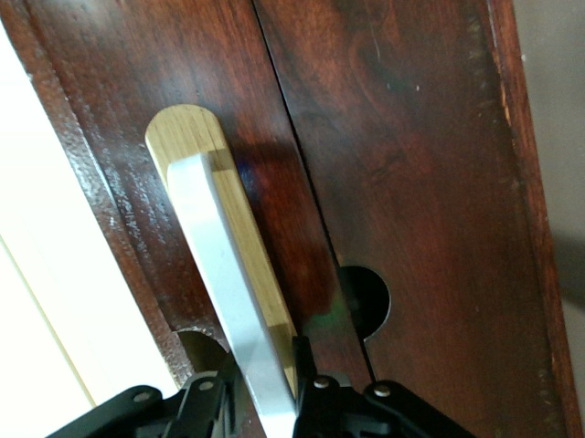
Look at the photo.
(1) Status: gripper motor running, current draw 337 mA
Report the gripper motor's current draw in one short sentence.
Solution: The gripper motor is drawing 337 mA.
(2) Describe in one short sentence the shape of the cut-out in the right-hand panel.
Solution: The cut-out is a rounded, half-circle notch at the panel's edge.
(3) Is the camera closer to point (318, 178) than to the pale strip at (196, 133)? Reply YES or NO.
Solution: NO
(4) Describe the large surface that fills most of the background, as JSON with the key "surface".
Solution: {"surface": "dark reddish-brown wooden panels"}
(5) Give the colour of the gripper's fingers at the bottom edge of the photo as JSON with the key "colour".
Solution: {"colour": "black"}
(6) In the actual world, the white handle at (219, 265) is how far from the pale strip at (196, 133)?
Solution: 0.05 meters
